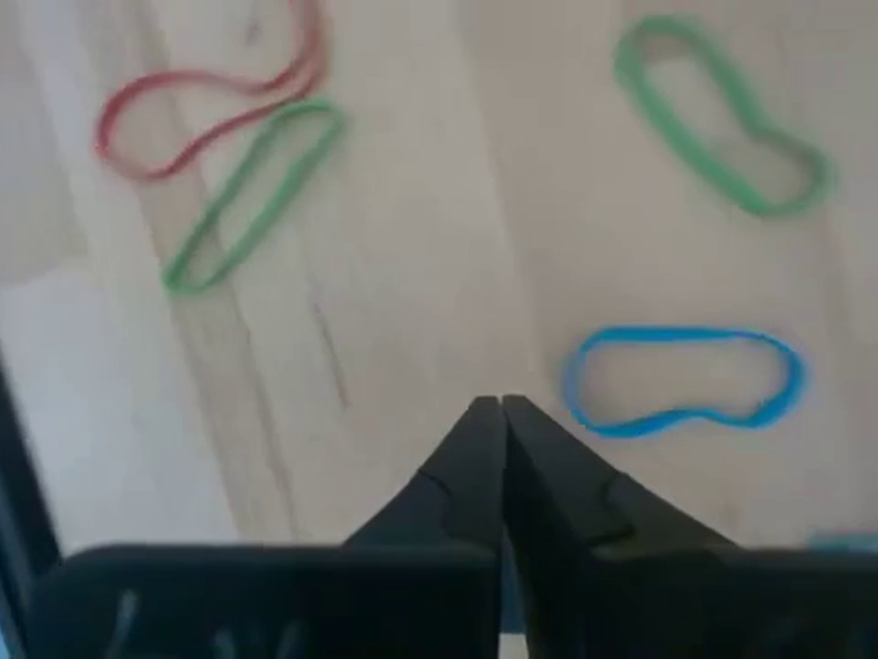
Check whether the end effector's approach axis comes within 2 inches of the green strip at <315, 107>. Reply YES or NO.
NO
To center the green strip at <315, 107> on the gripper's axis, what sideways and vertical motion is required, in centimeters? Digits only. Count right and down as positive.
-5.0, -5.5
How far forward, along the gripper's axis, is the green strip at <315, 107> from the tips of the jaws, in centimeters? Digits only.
10.8
